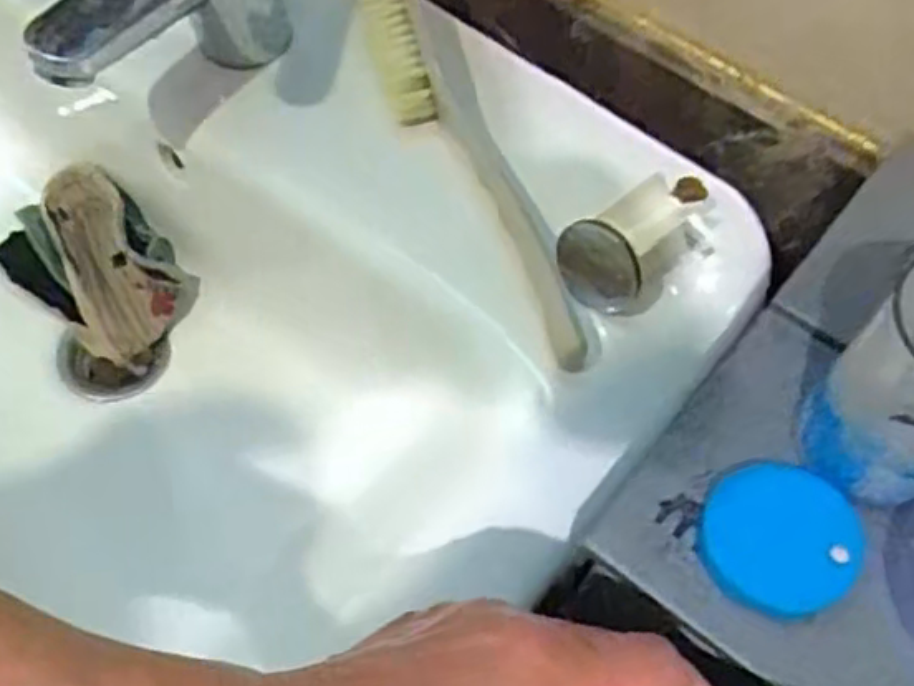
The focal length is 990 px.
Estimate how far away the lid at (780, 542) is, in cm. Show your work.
Endpoints: (694, 544), (866, 543)
True size ≈ 5.5 cm
Size in the image = √((866 − 694)² + (544 − 543)²) = 172 px
Distance = focal length × true size ÷ size in the image = 990 × 5.5 ÷ 172 = 31.7 cm
